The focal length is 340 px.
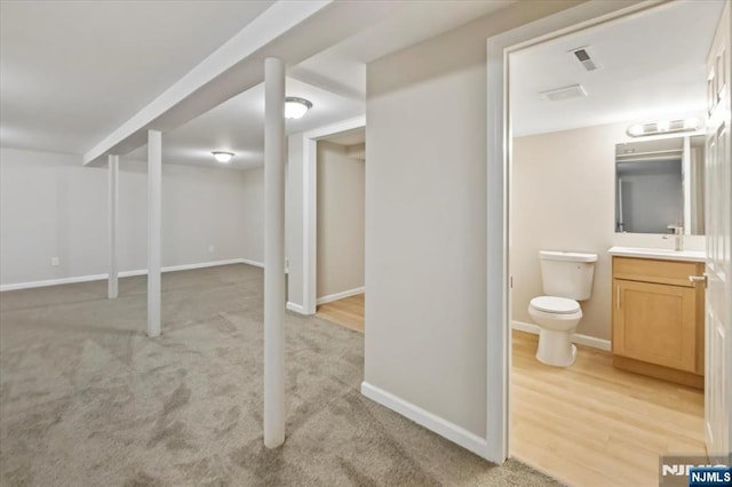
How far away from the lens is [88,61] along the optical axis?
7.36ft

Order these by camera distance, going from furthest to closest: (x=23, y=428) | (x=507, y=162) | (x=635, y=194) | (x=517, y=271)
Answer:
1. (x=517, y=271)
2. (x=635, y=194)
3. (x=23, y=428)
4. (x=507, y=162)

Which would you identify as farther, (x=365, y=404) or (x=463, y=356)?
(x=365, y=404)

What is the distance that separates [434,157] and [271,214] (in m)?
0.94

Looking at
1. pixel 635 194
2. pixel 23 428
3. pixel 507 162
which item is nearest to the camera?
pixel 507 162

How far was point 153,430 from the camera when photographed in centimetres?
190

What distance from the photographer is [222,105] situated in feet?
10.4

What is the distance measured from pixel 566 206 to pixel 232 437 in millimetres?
3375

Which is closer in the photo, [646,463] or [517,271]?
[646,463]

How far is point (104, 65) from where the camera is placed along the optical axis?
7.59 feet

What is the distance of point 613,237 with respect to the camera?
3.08 m

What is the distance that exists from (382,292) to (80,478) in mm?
1720

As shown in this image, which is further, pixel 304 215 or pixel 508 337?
pixel 304 215

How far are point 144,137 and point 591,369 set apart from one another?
15.9 feet

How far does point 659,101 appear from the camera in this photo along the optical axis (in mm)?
2553

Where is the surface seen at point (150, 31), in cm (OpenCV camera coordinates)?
(-119, -117, 187)

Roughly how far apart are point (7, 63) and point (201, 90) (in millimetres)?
1302

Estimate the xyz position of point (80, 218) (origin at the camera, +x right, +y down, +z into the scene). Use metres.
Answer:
(-5.03, -0.43, 5.98)

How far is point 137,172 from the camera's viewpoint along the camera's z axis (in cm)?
661

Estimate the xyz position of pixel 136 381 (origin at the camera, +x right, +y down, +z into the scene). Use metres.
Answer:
(-1.68, 1.01, 2.48)

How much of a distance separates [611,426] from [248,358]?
259 centimetres

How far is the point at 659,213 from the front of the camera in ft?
9.46

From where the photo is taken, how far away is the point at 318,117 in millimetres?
3494
